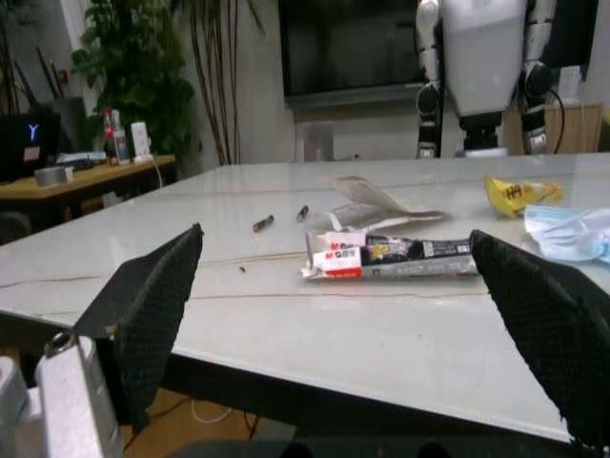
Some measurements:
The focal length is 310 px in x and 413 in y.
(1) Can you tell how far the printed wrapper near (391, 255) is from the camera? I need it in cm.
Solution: 29.1
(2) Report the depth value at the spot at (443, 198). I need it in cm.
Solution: 47.9
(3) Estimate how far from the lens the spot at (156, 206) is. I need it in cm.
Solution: 63.0
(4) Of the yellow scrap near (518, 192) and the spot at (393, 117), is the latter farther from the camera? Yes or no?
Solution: yes
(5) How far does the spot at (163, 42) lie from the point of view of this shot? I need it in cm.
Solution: 249.4
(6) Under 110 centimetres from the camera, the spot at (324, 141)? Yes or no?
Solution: no
